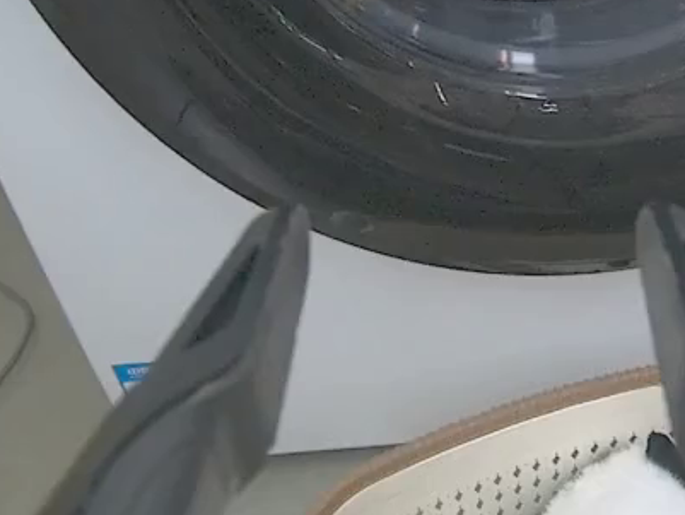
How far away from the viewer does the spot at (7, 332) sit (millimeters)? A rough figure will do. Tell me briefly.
Looking through the camera, the spot at (7, 332) is about 834mm away.
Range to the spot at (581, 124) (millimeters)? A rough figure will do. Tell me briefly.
From the viewpoint of this photo, the spot at (581, 124) is 400mm away.
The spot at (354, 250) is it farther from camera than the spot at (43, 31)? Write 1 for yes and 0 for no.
1
